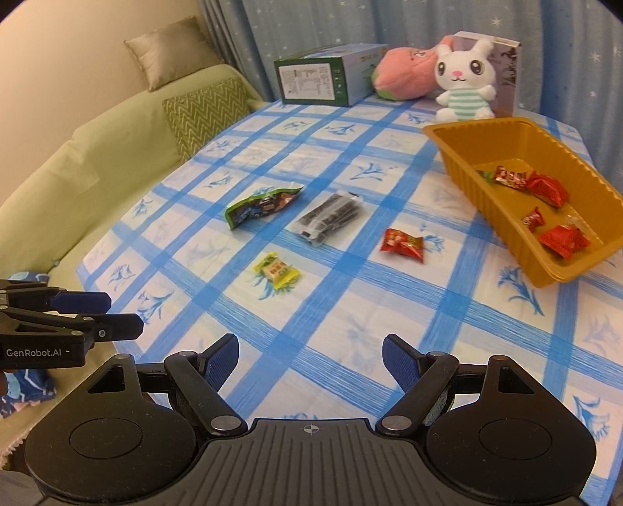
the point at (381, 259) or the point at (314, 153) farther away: The point at (314, 153)
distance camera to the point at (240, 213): 0.36m
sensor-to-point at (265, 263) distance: 0.32m
